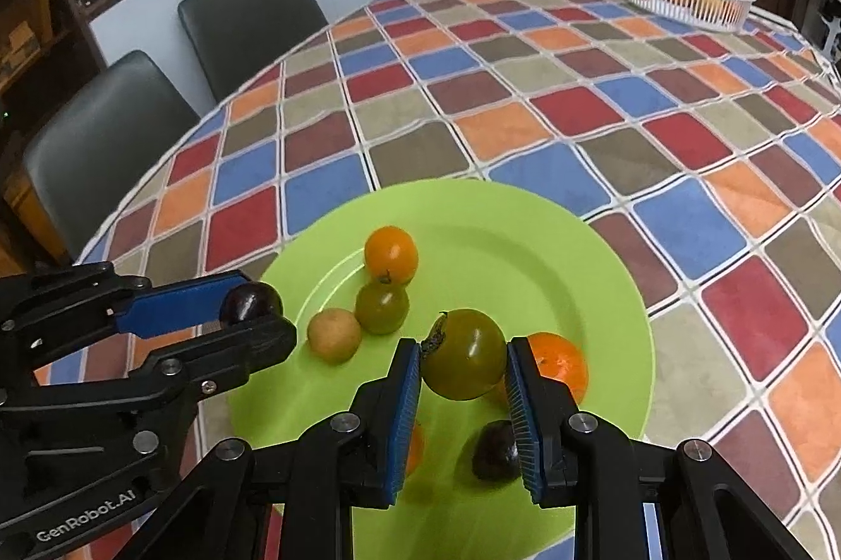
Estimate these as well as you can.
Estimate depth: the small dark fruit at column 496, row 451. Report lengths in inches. around 5.5 in
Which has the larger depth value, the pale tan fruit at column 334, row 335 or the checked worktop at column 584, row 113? the checked worktop
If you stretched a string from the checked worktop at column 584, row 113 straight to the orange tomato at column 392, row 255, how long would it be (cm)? around 22.0 cm
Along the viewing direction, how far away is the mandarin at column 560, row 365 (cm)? around 15.0 cm
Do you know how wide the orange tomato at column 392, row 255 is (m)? around 0.031 m
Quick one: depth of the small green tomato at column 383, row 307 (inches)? around 7.5 in
